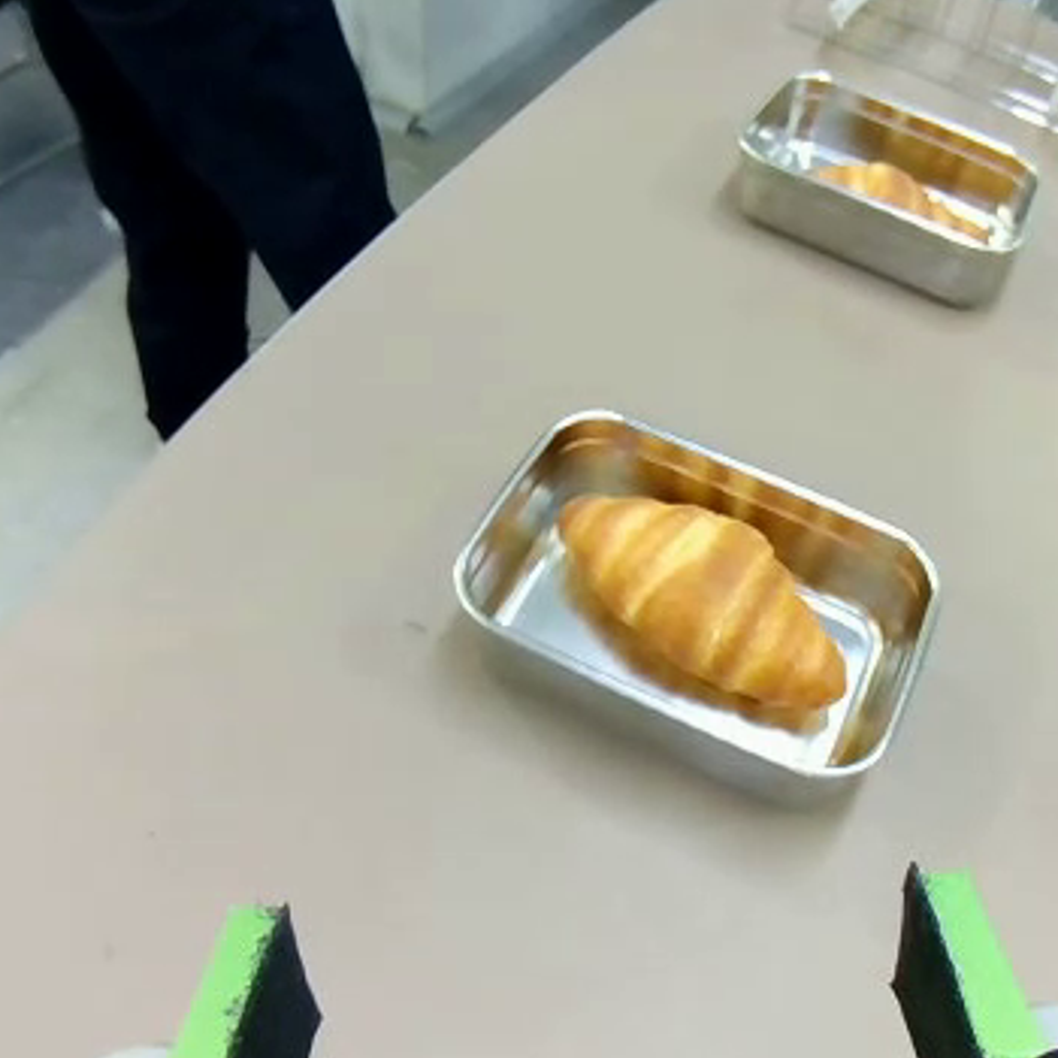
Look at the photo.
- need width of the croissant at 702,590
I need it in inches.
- 3in or so.
